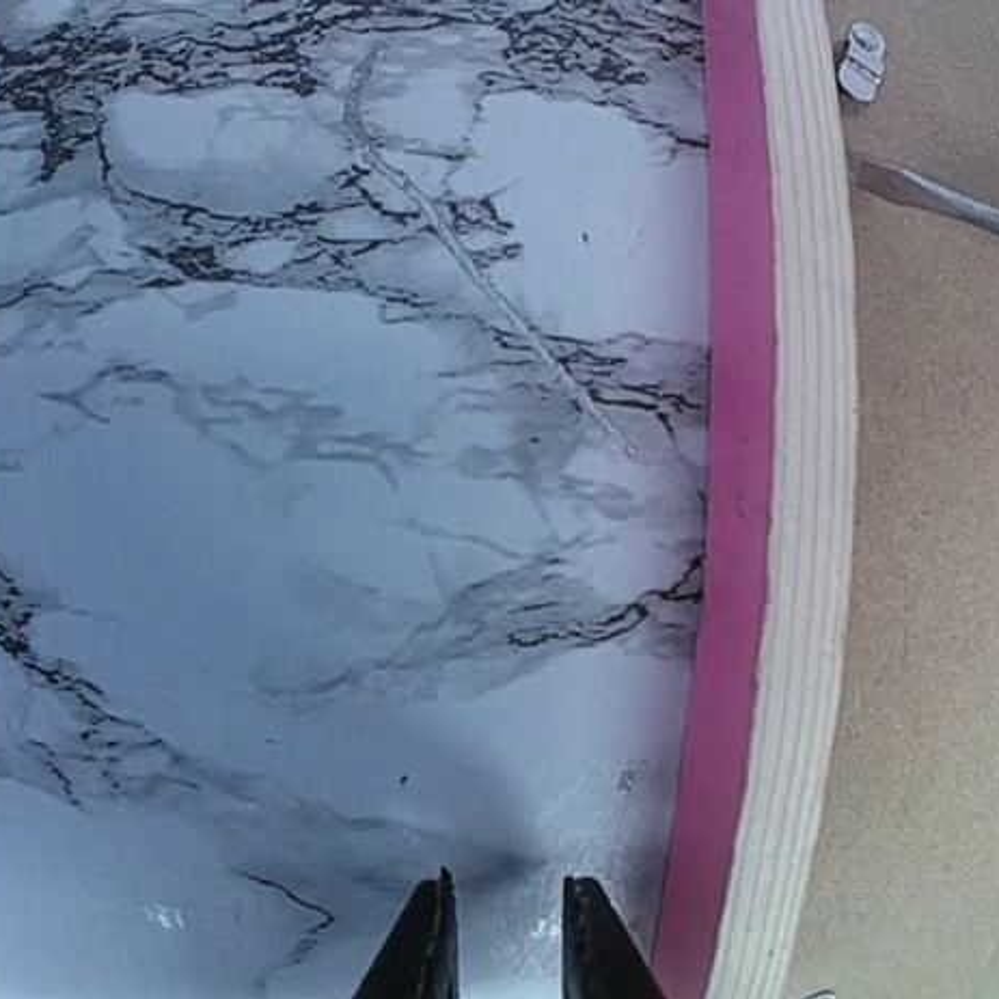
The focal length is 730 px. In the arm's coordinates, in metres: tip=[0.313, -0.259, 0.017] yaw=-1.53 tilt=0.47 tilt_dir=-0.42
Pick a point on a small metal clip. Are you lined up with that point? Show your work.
Small metal clip: pixel (866, 52)
Spot straight below the gripper: (497, 882)
Error right in the picture ≈ 0.067 m
Error up in the picture ≈ 0.137 m
Picture right, in the arm's axes = (cos(yaw), sin(yaw)) = (cos(-1.53), sin(-1.53)) = (0.041, -0.999)
Picture up, in the arm's axes = (-sin(yaw), cos(yaw)) = (0.999, 0.041)
Move = error right · picture right + error up · picture up = 0.067 · (0.041, -0.999) + 0.137 · (0.999, 0.041) = (0.140, -0.061) m
Target = tip + move = (0.313, -0.259) + (0.140, -0.061) = (0.453, -0.320) m
Length of the move = √(0.140² + (-0.061)²) = 0.153 m
Lined up (within 0.02 m)? 0.153 ≥ 0.02, so no
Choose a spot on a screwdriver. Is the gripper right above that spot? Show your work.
Screwdriver: pixel (874, 182)
Spot straight below the gripper: (497, 882)
Error right in the picture ≈ 0.064 m
Error up in the picture ≈ 0.110 m
Picture right, in the arm's axes = (cos(yaw), sin(yaw)) = (cos(-1.53), sin(-1.53)) = (0.041, -0.999)
Picture up, in the arm's axes = (-sin(yaw), cos(yaw)) = (0.999, 0.041)
Move = error right · picture right + error up · picture up = 0.064 · (0.041, -0.999) + 0.110 · (0.999, 0.041) = (0.113, -0.059) m
Target = tip + move = (0.313, -0.259) + (0.113, -0.059) = (0.426, -0.318) m
Length of the move = √(0.113² + (-0.059)²) = 0.127 m
Lined up (within 0.02 m)? 0.127 ≥ 0.02, so no
